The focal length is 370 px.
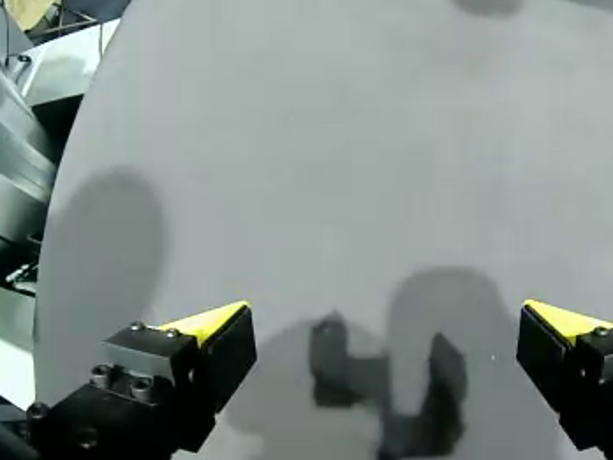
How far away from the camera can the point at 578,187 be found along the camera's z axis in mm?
208

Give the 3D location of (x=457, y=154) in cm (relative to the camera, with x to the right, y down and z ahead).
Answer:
(10.1, -5.0, 23.3)

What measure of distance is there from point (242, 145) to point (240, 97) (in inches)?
1.72

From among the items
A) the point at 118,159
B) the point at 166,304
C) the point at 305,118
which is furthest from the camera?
the point at 118,159

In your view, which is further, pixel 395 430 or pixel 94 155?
pixel 94 155

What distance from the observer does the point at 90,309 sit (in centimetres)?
25.1

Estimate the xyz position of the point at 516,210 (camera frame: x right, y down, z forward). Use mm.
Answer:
(135, -10, 214)

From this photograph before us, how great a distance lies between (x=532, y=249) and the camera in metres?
0.205

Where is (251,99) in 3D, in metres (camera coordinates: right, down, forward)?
(-0.046, -0.099, 0.276)

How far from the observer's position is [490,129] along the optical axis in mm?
233

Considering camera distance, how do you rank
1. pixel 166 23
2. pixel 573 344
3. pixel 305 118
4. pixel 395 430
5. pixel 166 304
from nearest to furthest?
pixel 573 344 < pixel 395 430 < pixel 166 304 < pixel 305 118 < pixel 166 23

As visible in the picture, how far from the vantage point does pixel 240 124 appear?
0.271 metres

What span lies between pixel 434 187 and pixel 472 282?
0.219 feet

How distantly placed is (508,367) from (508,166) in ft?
0.440

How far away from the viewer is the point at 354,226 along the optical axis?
0.233 metres

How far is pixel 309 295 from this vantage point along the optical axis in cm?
22.6

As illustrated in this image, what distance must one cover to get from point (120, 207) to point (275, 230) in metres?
0.132

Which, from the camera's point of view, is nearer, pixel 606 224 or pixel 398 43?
pixel 606 224

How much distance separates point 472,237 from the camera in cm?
21.6

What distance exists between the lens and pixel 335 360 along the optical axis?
0.696ft

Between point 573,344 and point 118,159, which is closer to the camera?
point 573,344

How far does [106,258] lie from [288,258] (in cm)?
14.7

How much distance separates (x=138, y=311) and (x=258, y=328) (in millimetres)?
92
